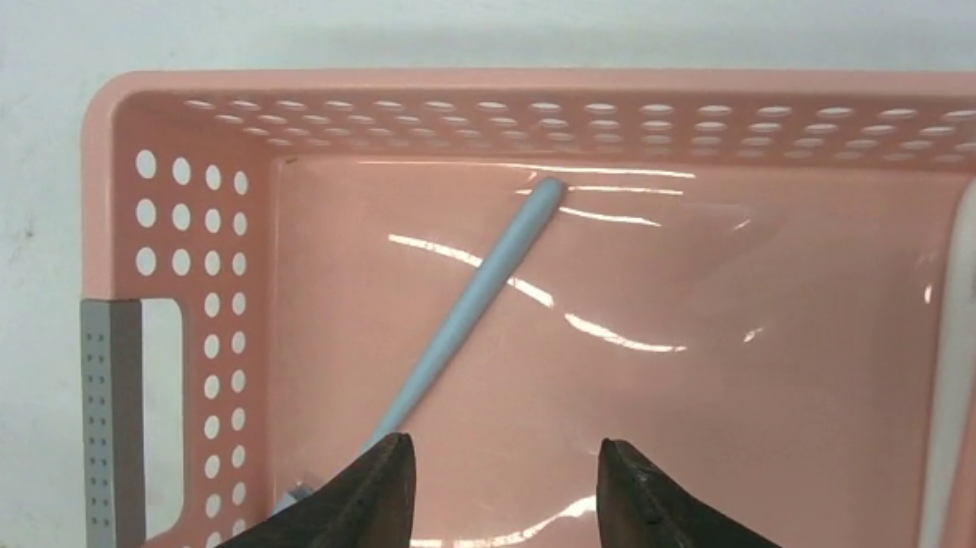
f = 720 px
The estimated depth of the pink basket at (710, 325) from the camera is 25.6 centimetres.
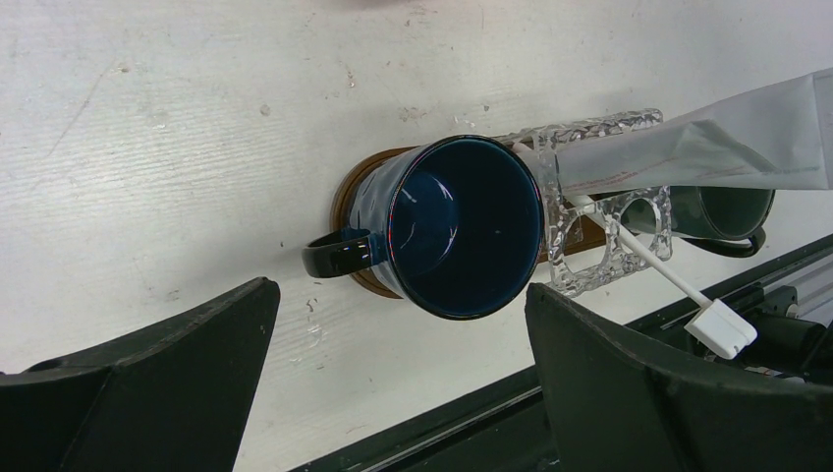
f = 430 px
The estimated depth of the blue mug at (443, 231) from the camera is 28.6 centimetres.
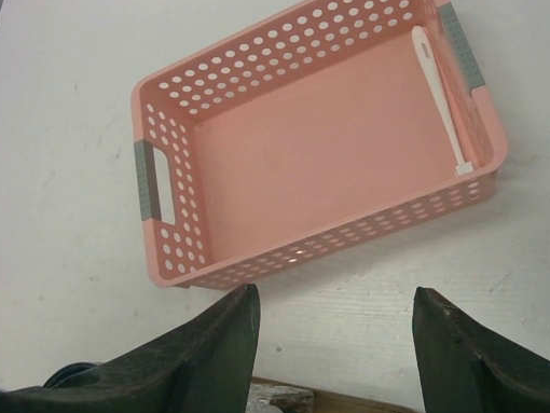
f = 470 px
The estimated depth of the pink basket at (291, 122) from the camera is 47.6 centimetres.
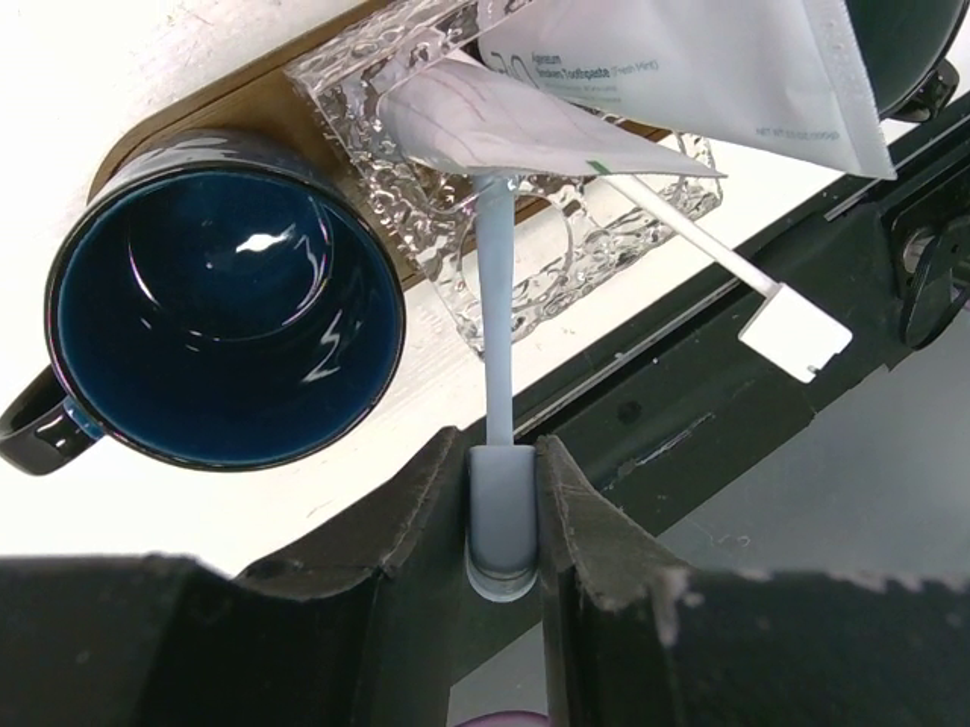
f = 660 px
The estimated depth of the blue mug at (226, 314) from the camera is 24.7 centimetres.
